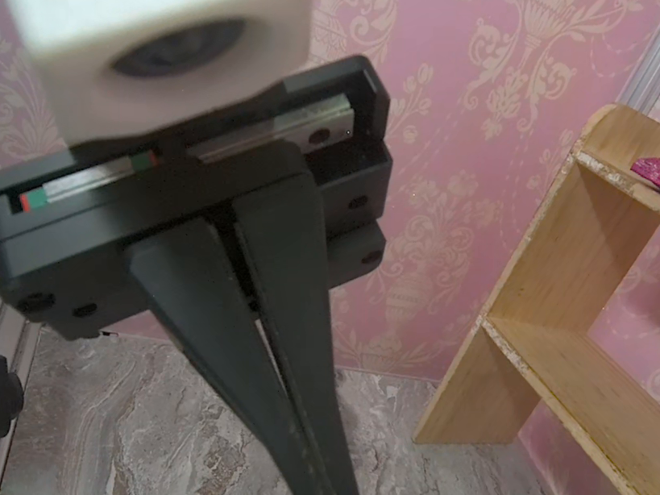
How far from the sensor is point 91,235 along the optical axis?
124 millimetres

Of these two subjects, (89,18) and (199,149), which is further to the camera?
(199,149)

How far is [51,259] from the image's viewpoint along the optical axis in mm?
122

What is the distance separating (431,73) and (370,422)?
1.513ft

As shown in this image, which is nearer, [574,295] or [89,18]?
[89,18]

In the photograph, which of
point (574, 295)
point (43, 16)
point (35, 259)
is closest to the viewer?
point (43, 16)

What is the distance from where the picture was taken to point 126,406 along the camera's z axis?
62.7cm

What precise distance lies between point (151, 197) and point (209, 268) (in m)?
0.021

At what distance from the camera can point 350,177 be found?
6.24 inches

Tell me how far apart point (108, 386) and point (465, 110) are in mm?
584

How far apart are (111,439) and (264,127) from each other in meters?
0.538

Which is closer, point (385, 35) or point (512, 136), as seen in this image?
point (385, 35)

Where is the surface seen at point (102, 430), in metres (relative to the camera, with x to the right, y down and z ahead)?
(-0.247, 0.189, 0.588)

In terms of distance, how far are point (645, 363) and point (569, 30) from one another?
444 millimetres

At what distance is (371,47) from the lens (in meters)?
0.722

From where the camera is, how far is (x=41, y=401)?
23.25 inches

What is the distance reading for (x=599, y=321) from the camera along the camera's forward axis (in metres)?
0.801

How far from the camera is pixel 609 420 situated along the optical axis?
567 millimetres

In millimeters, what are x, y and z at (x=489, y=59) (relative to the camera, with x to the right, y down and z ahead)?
(219, -235, 763)

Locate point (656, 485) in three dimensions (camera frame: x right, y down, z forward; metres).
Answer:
(0.316, 0.216, 0.487)

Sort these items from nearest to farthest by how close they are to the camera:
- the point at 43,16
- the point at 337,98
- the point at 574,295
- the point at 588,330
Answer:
the point at 43,16 < the point at 337,98 < the point at 574,295 < the point at 588,330

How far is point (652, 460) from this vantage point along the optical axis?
524 millimetres
